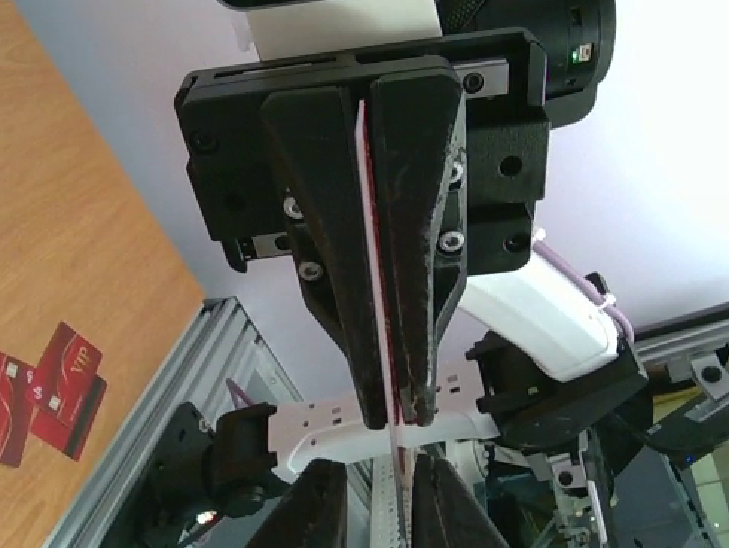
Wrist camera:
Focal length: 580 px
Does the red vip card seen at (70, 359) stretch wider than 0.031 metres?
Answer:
Yes.
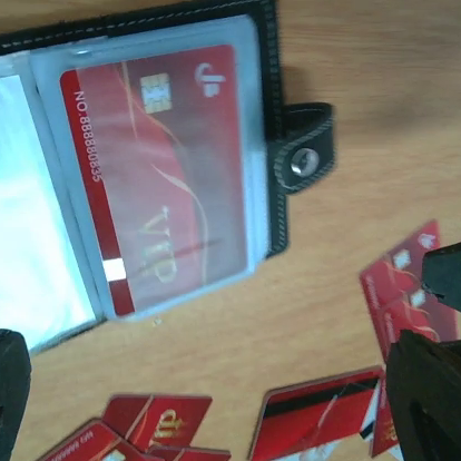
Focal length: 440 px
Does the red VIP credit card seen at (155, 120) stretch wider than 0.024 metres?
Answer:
Yes.
